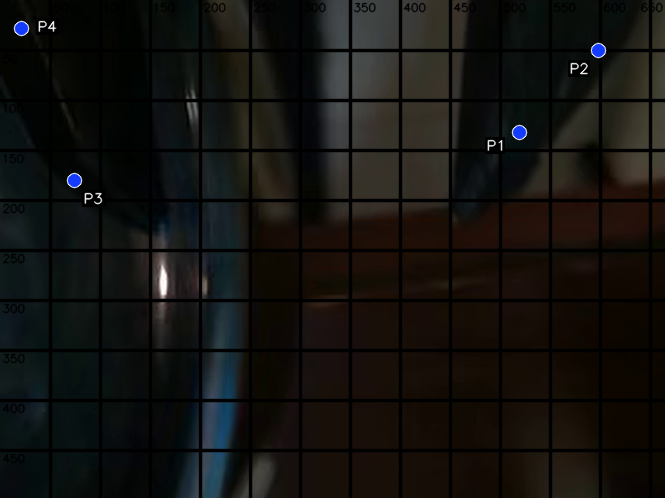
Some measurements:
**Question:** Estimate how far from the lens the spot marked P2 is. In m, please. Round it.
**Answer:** 0.08 meters

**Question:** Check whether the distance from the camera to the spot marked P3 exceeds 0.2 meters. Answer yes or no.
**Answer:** no

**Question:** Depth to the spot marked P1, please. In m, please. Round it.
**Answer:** 0.09 meters

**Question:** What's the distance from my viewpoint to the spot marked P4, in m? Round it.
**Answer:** 0.07 meters

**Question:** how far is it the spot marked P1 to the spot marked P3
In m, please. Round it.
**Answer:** 0.05 meters

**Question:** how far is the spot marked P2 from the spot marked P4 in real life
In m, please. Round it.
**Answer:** 0.06 meters

